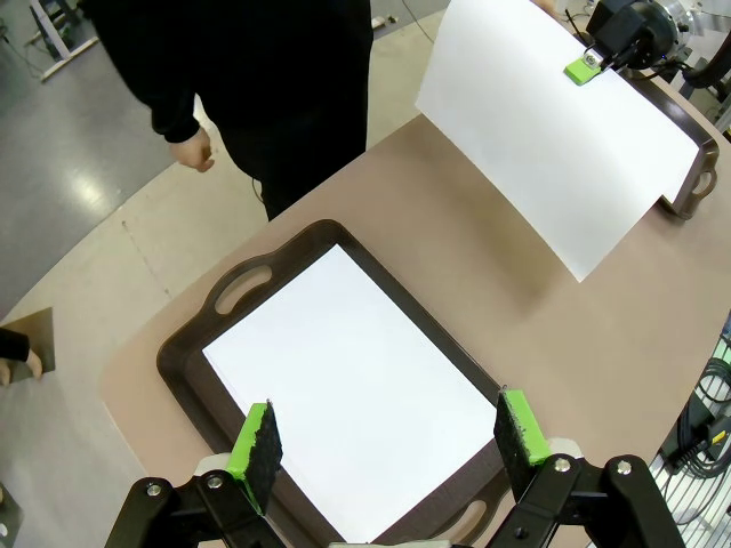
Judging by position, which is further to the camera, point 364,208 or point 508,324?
point 364,208

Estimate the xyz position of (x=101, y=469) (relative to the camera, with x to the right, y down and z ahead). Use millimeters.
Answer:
(-988, 734, 1226)

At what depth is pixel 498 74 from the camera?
36.7cm

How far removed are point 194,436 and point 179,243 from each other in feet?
4.131

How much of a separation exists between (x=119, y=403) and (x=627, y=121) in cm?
66.3

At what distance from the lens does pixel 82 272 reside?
151.3 cm

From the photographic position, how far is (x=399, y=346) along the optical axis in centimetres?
47.9

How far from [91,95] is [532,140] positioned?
2.552 meters

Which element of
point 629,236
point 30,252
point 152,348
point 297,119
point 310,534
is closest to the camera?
point 310,534

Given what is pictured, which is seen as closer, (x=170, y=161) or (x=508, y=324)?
(x=508, y=324)

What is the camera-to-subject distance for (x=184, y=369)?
46.9cm

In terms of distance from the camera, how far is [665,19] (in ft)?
0.962

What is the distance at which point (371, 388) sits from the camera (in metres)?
0.462

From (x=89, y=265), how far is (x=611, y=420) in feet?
6.119

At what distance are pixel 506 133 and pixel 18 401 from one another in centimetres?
202.3

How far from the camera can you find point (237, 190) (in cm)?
162.7

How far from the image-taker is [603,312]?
49.5cm

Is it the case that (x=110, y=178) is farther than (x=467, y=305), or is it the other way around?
(x=110, y=178)

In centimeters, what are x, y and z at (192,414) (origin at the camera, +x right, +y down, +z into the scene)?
(-19.7, 16.2, 43.8)

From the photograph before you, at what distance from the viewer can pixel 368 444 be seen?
1.441 feet

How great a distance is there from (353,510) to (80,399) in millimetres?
1445

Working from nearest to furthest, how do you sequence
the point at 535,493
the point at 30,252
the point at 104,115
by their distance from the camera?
1. the point at 535,493
2. the point at 30,252
3. the point at 104,115

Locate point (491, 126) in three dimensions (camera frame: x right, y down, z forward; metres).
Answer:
(0.137, -0.158, 0.398)
